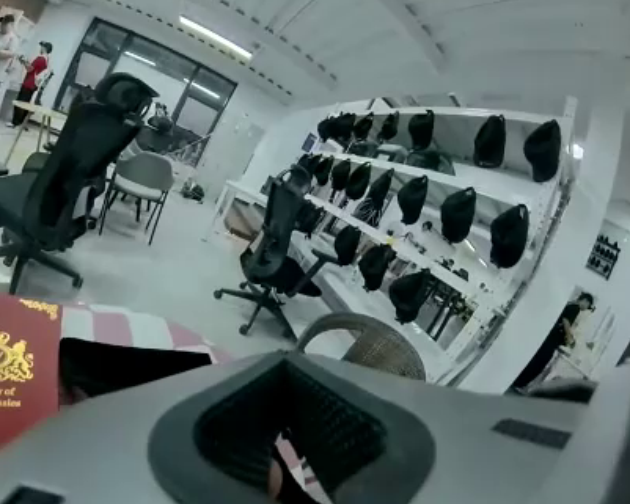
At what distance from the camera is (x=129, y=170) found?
4.481 ft

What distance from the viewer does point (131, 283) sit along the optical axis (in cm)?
126.2

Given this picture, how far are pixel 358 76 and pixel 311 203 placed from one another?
2410 mm

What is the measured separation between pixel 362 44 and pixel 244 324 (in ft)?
10.334

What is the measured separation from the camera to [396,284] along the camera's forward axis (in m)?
1.085

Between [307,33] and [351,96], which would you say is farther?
[351,96]

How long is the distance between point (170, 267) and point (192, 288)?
0.279 meters

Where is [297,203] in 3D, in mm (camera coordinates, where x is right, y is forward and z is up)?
(-97, 1353, 283)

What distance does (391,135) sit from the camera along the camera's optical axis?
57.78 inches

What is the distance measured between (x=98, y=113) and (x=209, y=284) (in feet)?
4.931

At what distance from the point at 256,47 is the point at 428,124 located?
11.344 ft

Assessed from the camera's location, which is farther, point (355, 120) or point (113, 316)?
point (355, 120)

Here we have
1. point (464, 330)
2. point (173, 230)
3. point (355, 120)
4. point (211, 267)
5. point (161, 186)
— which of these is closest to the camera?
point (464, 330)

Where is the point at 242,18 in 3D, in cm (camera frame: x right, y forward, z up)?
(-87.1, 229.0, 321.6)

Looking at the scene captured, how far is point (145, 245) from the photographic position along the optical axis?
1738mm

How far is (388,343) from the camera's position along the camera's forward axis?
41.87 inches

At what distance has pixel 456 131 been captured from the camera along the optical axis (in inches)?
52.48

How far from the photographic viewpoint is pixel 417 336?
4.601 ft

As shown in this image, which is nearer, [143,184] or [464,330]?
[464,330]

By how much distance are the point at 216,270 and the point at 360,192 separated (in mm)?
1471

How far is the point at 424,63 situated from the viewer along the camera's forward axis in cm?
205.3

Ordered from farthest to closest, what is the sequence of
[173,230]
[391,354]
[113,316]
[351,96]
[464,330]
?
[351,96] > [173,230] > [391,354] > [464,330] > [113,316]

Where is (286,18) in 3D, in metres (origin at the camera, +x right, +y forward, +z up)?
(-0.239, 2.135, 2.862)
